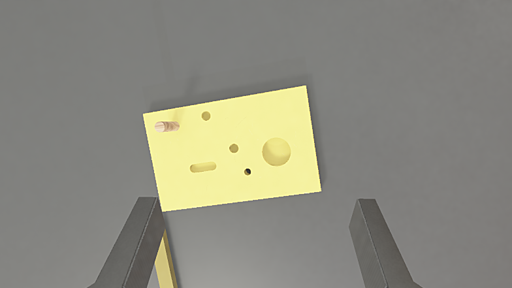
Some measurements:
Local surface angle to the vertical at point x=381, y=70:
90 deg
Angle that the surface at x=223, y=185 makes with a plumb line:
90 deg
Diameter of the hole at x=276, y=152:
2 cm
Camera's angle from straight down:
11 deg
